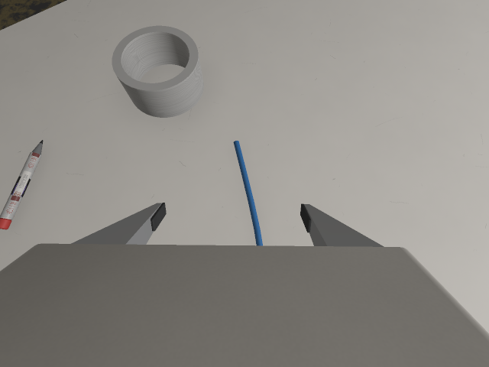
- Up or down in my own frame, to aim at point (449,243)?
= down
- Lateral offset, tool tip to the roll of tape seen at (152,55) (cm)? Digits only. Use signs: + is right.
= -11.5
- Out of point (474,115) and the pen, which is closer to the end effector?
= pen
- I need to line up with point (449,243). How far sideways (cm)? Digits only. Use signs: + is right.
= +22.4
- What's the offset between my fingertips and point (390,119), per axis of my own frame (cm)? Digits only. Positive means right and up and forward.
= (+18.9, +3.4, +18.2)
